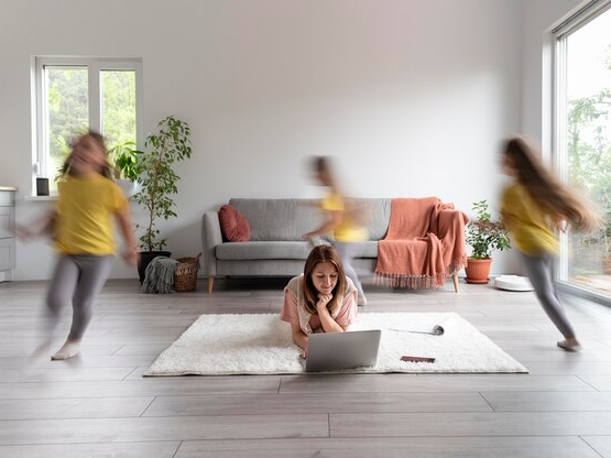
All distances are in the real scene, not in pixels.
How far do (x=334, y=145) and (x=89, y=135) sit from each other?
10.6 feet

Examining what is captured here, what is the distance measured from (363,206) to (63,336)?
2820 millimetres

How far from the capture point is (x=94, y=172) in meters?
2.40

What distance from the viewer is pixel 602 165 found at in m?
4.00

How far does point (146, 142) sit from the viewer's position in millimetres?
5275

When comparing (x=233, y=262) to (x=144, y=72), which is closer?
(x=233, y=262)

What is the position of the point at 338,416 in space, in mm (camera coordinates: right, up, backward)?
(108, -611, -1758)

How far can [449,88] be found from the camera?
533 centimetres

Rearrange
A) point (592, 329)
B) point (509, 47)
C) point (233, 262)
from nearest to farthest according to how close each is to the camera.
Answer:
point (592, 329), point (233, 262), point (509, 47)

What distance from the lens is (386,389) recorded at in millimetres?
2027

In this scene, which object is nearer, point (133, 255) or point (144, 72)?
point (133, 255)

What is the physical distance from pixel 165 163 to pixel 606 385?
4119 mm

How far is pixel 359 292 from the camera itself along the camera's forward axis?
148 inches

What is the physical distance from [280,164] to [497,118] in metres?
2.21

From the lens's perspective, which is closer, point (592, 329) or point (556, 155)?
point (592, 329)

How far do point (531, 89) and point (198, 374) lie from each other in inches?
169

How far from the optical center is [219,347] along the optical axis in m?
2.63

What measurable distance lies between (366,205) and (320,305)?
2800 millimetres

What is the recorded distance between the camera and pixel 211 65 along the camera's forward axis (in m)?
5.35

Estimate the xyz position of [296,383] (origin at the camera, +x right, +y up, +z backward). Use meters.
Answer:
(-0.03, -0.60, -2.10)

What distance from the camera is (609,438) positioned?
1.55 meters

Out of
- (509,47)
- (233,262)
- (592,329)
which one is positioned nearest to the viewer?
(592,329)

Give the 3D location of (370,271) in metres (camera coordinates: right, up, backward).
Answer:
(0.53, -0.34, -4.37)
